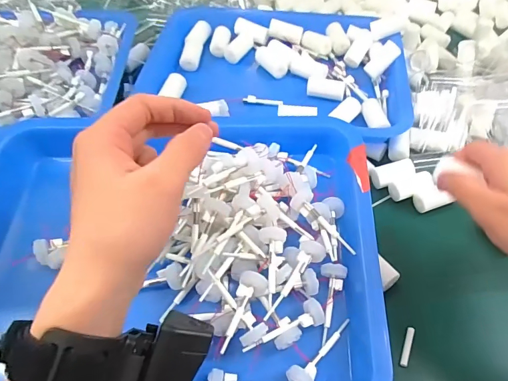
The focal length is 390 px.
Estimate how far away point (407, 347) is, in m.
0.30
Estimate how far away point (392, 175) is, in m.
0.38
